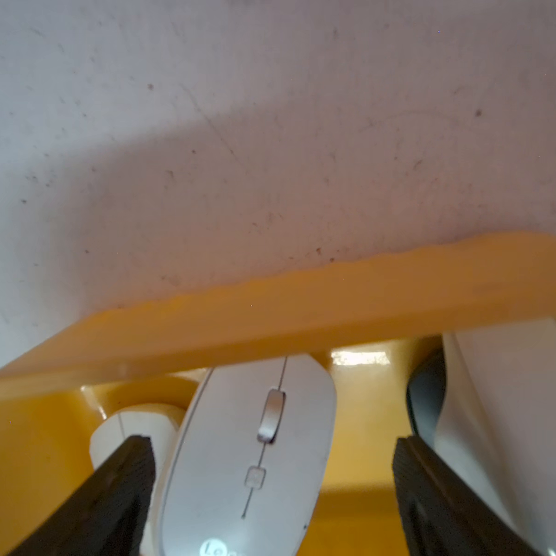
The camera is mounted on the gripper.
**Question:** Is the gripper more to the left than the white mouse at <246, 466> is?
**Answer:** no

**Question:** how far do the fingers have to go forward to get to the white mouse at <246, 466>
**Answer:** The white mouse at <246, 466> is 0.6 centimetres ahead.

